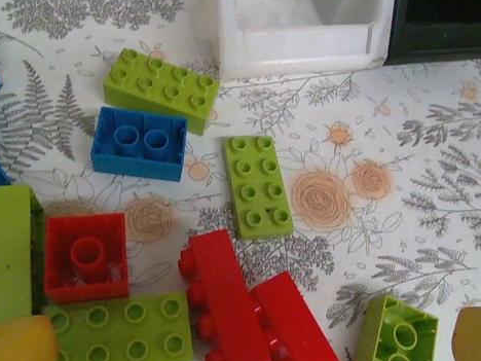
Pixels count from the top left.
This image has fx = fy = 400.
Prompt: Seen from the camera, would moving rightward make the gripper's sideways miss of the green brick at pixel (143, 82) worse?
Response: Yes.

Prompt: A horizontal line sweeps down the photo from the top edge. Which of the green brick at pixel (143, 82) or the small blue plastic brick at pixel (136, 143) does it touch first?
Response: The green brick.

